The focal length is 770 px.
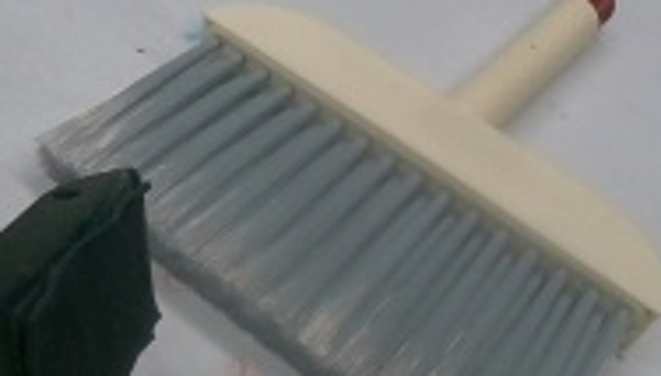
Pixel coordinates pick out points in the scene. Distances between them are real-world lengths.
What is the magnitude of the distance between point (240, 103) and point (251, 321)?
2.81 inches

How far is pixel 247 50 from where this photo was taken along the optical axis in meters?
0.235

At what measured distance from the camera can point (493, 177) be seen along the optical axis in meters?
0.218

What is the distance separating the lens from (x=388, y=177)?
0.219 meters

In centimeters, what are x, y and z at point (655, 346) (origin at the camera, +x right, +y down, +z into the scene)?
(9.6, 4.7, 22.0)

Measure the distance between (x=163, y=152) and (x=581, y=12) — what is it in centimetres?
18.9

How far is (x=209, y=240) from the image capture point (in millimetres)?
190

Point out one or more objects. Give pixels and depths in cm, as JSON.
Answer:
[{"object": "brush", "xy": [402, 191], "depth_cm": 21.6}]

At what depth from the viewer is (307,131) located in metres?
0.224

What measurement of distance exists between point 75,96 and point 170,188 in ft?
0.175

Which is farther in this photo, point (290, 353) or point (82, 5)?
point (82, 5)

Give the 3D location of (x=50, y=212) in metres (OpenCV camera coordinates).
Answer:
(-0.031, 0.003, 0.086)

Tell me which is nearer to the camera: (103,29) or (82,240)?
(82,240)

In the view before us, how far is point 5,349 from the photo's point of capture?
6.7 cm

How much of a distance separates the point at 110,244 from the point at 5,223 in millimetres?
120

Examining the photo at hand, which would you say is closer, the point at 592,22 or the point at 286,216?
the point at 286,216

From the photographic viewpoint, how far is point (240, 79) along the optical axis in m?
0.231

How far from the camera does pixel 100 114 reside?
0.208 metres
